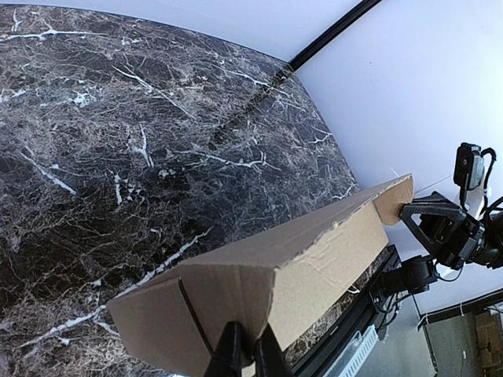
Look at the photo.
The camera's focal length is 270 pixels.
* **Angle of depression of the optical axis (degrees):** 40°
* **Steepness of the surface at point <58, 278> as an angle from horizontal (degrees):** 0°
